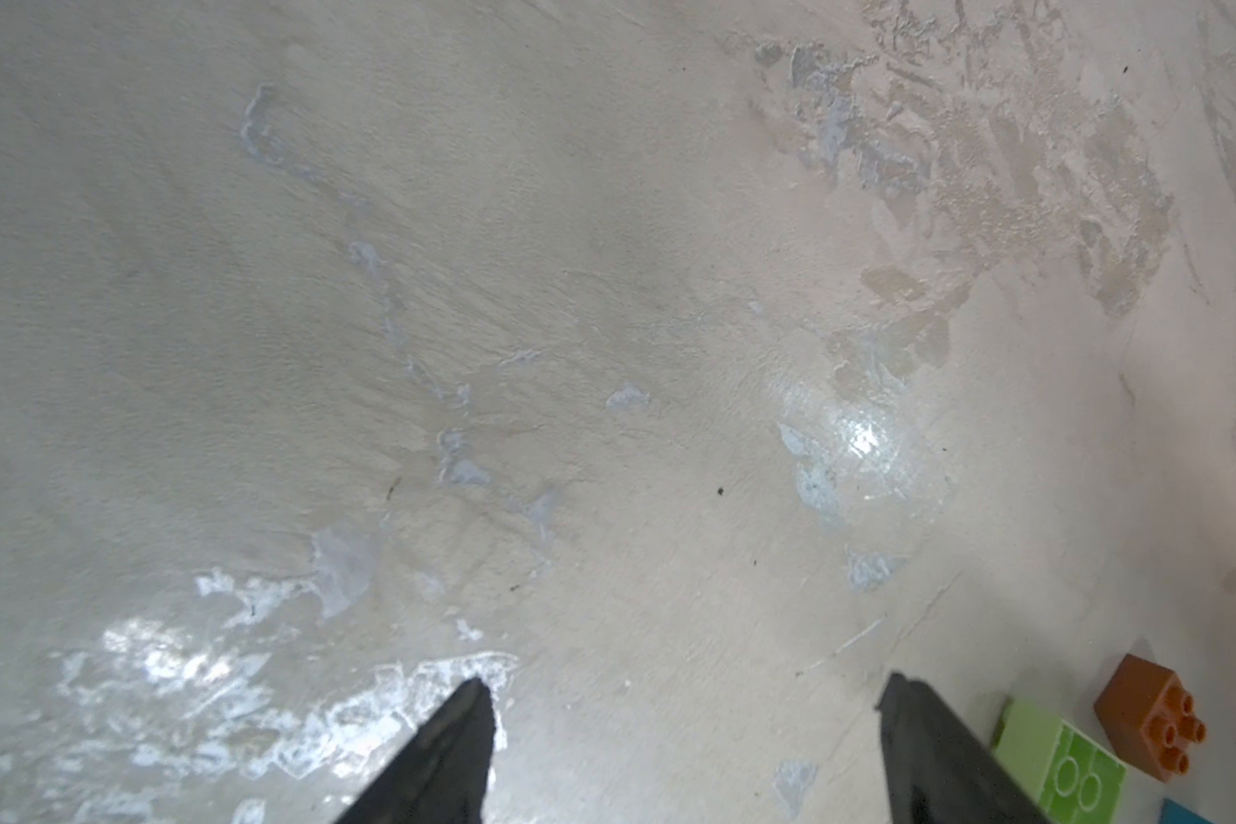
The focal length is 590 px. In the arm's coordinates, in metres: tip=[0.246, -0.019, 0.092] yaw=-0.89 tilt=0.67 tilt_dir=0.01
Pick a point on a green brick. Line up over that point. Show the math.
Green brick: pixel (1056, 762)
Going straight down, the gripper lands at: (582, 586)
Error right in the image ≈ 0.168 m
Error up in the image ≈ -0.076 m
Image right, in the arm's axes = (cos(yaw), sin(yaw)) = (cos(-0.89), sin(-0.89)) = (0.629, -0.777)
Image up, in the arm's axes = (-sin(yaw), cos(yaw)) = (0.777, 0.629)
Move = error right × image right + error up × image up = 0.168 × (0.629, -0.777) + (-0.076) × (0.777, 0.629) = (0.047, -0.178) m
Goal = tip + move = (0.246, -0.019) + (0.047, -0.178) = (0.293, -0.197) m
Length of the move = √(0.047² + (-0.178)²) = 0.184 m
Lined up before moving (within 0.02 m)? 0.184 ≥ 0.02, so no
